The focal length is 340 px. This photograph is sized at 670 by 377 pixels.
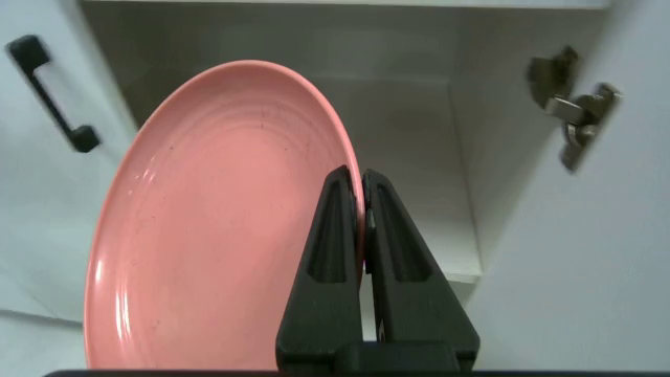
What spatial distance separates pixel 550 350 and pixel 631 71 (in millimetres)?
192

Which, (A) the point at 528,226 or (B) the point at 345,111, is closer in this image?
(A) the point at 528,226

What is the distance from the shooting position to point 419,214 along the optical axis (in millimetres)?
450

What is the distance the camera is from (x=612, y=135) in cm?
18.0

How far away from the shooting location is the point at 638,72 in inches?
6.44

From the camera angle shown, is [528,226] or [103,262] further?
[528,226]

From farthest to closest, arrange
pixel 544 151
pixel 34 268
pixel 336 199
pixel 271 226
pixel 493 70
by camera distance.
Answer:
1. pixel 34 268
2. pixel 493 70
3. pixel 544 151
4. pixel 271 226
5. pixel 336 199

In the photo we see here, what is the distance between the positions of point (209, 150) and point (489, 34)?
0.40m

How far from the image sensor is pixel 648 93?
0.516 feet

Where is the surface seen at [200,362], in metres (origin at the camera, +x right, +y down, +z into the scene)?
(-0.059, 0.077, 0.151)

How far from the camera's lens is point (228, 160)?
166 mm

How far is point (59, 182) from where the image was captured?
1.281 feet

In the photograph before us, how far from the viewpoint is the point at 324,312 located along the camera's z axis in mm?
69

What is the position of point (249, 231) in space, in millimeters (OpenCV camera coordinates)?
(-38, 19, 154)

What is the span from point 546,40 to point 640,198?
0.16m

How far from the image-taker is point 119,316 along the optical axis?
171 millimetres

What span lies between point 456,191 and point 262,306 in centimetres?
39.2

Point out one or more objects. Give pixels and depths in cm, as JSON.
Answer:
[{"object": "plate", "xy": [220, 220], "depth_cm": 16.3}]
